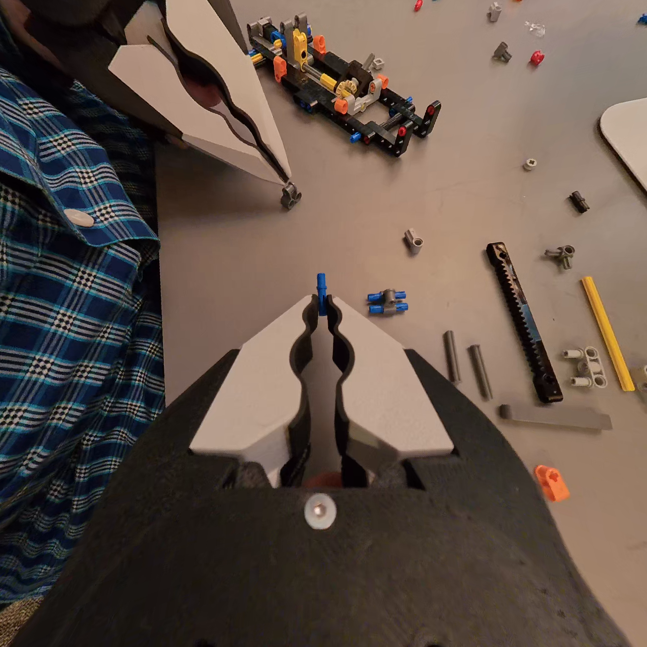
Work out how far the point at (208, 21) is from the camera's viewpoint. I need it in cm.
14
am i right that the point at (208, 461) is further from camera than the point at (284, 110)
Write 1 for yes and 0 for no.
0
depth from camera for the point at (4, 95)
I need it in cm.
12
